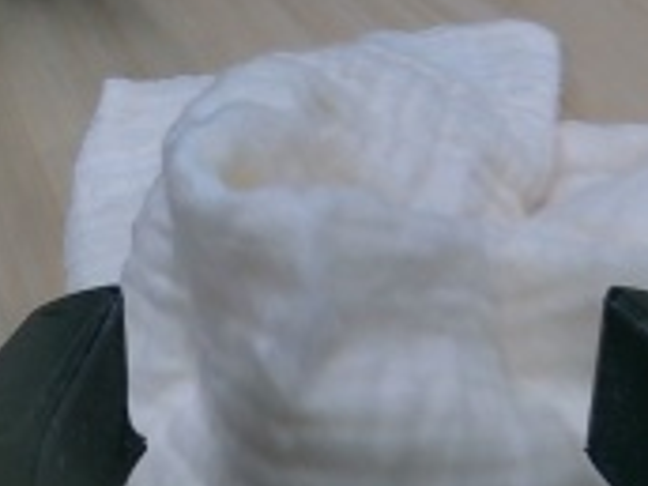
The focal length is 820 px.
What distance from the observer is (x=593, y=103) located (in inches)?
7.94

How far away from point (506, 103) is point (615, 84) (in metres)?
0.030

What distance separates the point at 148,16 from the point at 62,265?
0.098m

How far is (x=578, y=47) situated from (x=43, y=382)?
0.583 ft

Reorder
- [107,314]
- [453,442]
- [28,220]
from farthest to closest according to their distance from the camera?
[28,220]
[453,442]
[107,314]

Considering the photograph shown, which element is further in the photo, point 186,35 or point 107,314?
point 186,35

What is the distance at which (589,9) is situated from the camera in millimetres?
223

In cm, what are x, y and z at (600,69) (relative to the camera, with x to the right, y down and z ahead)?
(6.8, -4.3, 20.9)

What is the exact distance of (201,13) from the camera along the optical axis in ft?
0.835

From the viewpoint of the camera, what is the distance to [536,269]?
0.149 metres

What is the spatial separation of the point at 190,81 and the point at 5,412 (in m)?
0.164

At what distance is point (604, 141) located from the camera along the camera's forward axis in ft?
0.616

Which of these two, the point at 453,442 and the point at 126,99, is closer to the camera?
the point at 453,442

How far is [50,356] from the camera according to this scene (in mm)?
82

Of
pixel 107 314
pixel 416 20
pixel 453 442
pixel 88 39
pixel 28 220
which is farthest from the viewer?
pixel 88 39

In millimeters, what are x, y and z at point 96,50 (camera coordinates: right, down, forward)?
(-70, -59, 253)

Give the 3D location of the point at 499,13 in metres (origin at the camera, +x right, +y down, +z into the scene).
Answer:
(0.047, -0.062, 0.228)

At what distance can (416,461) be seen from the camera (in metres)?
0.131

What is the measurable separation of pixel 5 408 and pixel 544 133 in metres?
0.144

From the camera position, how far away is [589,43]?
215mm

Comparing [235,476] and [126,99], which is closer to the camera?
[235,476]

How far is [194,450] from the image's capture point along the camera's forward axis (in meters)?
0.143
